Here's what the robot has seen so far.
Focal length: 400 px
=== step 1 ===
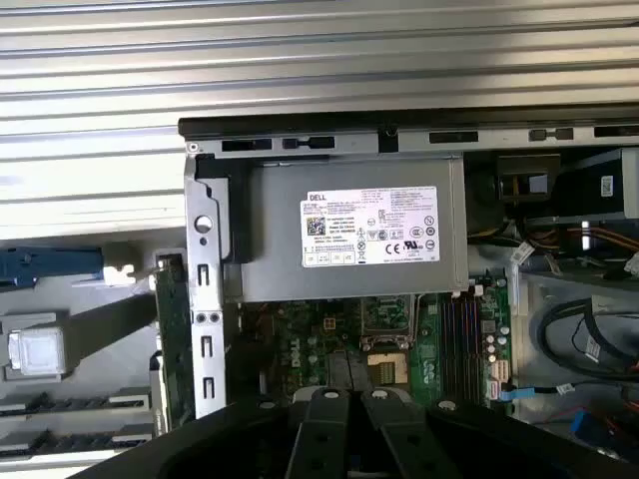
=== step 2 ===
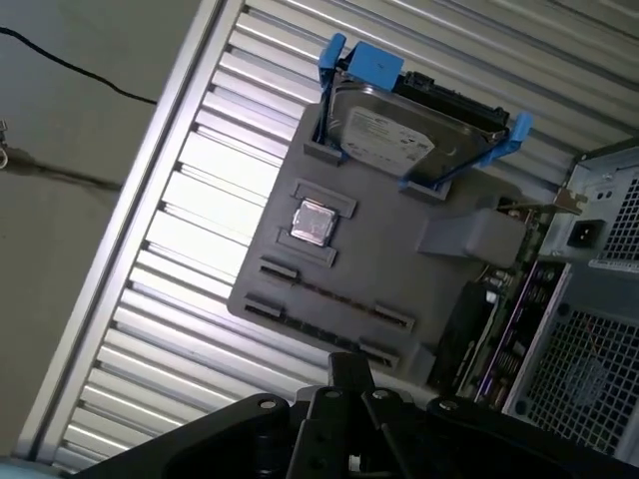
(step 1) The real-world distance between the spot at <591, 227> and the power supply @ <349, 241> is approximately 27 cm.
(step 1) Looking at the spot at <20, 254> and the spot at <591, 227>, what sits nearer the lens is the spot at <20, 254>.
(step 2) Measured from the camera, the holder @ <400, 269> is 36 cm away.
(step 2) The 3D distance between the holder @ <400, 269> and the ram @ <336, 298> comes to 6 cm.
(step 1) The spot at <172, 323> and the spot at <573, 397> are 38 cm apart.
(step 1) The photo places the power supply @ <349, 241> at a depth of 22 cm.
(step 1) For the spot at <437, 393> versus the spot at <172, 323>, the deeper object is the spot at <437, 393>.
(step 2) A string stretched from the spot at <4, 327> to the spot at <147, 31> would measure 97 cm.
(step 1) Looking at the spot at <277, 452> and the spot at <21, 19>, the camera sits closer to the spot at <277, 452>.
